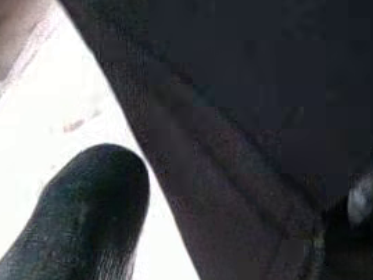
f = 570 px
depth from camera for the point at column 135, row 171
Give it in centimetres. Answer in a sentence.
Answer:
That's 9.2 centimeters.
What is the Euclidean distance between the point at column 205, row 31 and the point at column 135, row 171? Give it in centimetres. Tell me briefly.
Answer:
Close to 2.5 centimeters.
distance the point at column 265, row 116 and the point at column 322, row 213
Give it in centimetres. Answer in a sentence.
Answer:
That's roughly 1.9 centimeters.
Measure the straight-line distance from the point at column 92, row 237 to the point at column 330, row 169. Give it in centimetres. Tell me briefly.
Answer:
Just about 3.9 centimeters.
